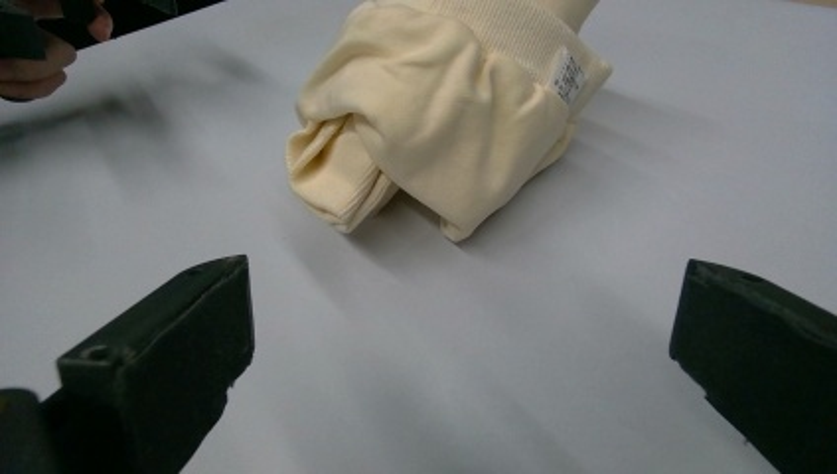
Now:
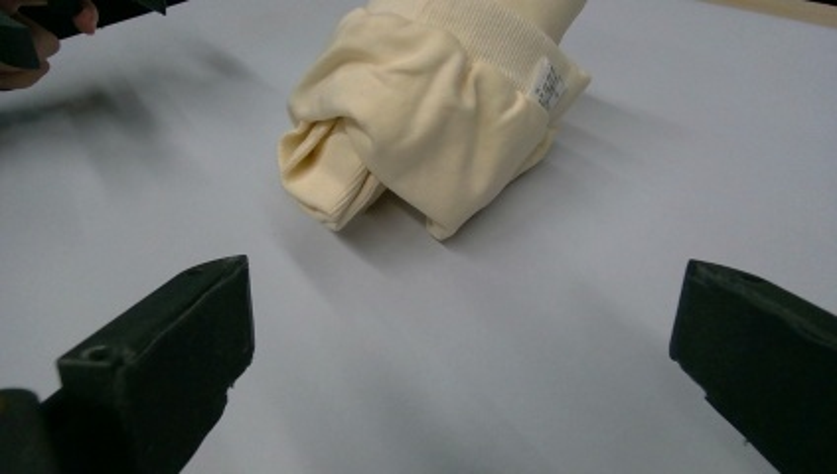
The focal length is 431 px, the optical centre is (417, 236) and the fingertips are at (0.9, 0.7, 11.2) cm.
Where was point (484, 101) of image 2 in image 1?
[500, 94]
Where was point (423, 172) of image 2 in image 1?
[437, 170]
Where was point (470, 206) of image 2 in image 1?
[487, 205]
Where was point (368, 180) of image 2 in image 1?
[379, 180]
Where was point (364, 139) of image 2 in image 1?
[374, 136]
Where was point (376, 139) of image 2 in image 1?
[386, 136]
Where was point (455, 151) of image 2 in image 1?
[471, 147]
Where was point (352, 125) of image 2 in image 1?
[362, 122]
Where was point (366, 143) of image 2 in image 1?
[376, 140]
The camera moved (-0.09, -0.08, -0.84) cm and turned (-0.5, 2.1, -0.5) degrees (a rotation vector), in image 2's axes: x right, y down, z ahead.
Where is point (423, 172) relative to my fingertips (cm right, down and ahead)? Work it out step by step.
Match in image 1: (437, 170)
Lens distortion: small
Without the rotation = (437, 170) rotated by (0.5, -2.1, 0.5) degrees = (422, 166)
Shift in y = 166 − 172 = -6 px, too small to triangulate
Depth ≈ 16.9 cm
Right of the camera = (x − centre x) × depth / focal length = (423 − 417) × 16.9 / 431 = 0.2 cm
Down from the camera = (y − centre y) × depth / focal length = (172 − 236) × 16.9 / 431 = -2.5 cm
Offset = (right, down, depth) − fingertips = (0.2, -2.5, 16.9) − (0.9, 0.7, 11.2) = (-0.7, -3.2, 5.7) cm
Between the fingers? no
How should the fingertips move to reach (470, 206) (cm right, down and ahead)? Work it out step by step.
Match in image 1: (487, 205)
Lens distortion: small
Without the rotation = (487, 205) rotated by (0.5, -2.1, 0.5) degrees = (471, 202)
Shift in y = 202 − 206 = -4 px, too small to triangulate
Depth ≈ 18.1 cm
Right of the camera = (x − centre x) × depth / focal length = (470 − 417) × 18.1 / 431 = 2.2 cm
Down from the camera = (y − centre y) × depth / focal length = (206 − 236) × 18.1 / 431 = -1.3 cm
Offset = (right, down, depth) − fingertips = (2.2, -1.3, 18.1) − (0.9, 0.7, 11.2) = (1.3, -2.0, 6.9) cm
Between the fingers? no
